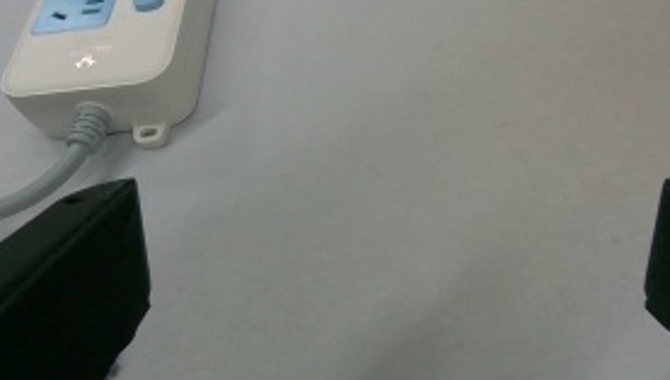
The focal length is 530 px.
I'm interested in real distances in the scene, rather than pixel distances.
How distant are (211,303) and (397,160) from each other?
0.269ft

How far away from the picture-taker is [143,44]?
205 millimetres

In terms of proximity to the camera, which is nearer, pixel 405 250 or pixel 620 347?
pixel 620 347

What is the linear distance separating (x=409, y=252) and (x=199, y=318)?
72 millimetres

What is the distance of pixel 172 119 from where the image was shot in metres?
0.21

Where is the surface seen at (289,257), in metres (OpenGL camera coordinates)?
(-0.015, -0.023, -0.181)

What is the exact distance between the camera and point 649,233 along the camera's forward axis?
16.5 cm

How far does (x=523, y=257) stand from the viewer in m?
0.17

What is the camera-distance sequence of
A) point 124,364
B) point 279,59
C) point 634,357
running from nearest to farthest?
point 634,357, point 124,364, point 279,59

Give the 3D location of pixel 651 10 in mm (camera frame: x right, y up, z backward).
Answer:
(137, 77, -216)

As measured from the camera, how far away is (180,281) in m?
0.18

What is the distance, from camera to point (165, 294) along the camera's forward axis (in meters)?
0.18

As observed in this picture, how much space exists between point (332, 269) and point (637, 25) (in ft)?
0.54

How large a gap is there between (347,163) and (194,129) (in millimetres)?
67

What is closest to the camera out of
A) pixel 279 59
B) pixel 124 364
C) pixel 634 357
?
pixel 634 357

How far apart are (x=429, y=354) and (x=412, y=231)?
0.04 meters

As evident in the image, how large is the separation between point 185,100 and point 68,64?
0.04 meters

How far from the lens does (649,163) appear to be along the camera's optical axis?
17.8 centimetres

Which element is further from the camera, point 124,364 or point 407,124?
point 407,124

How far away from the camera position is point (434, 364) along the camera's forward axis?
0.15 m

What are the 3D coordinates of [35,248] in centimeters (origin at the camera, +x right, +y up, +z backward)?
(-3.9, -0.8, -7.1)

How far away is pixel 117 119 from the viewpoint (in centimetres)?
21.0

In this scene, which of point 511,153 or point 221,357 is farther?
point 511,153
